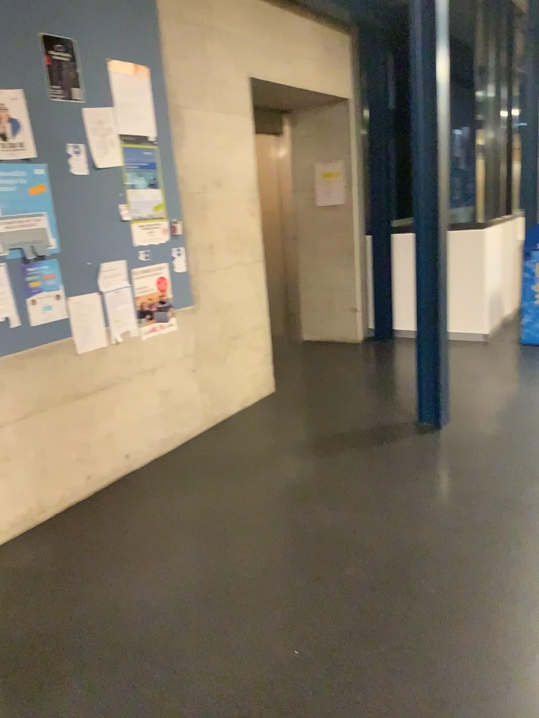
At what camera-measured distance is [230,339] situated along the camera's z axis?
4.18 m

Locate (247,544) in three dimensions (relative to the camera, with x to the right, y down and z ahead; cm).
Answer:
(-9, 85, 263)

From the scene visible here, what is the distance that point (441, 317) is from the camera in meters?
3.54

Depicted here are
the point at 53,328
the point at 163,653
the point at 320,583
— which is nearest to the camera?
the point at 163,653

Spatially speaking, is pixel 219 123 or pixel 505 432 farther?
pixel 219 123

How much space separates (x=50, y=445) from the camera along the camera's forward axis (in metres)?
2.96

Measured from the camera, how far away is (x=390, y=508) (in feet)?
9.32

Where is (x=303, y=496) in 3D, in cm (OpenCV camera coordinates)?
(18, 73, 302)

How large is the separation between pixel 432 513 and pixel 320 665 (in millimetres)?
1062

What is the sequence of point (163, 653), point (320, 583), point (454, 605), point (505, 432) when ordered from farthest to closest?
1. point (505, 432)
2. point (320, 583)
3. point (454, 605)
4. point (163, 653)

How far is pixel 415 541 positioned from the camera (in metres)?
2.55

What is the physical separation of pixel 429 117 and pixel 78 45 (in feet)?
6.20

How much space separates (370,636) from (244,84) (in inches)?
137

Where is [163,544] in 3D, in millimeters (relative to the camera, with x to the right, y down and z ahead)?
(-472, 865, 2676)

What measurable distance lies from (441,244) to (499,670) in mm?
2285

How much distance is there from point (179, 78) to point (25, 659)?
10.1ft

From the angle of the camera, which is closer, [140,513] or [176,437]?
[140,513]

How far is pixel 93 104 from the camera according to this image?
9.98 feet

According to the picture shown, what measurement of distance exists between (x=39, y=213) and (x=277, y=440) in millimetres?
1905

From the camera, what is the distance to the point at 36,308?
2844 mm

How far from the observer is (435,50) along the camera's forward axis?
3.27 metres

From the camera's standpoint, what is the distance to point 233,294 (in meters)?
4.17

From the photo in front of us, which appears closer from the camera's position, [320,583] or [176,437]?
[320,583]
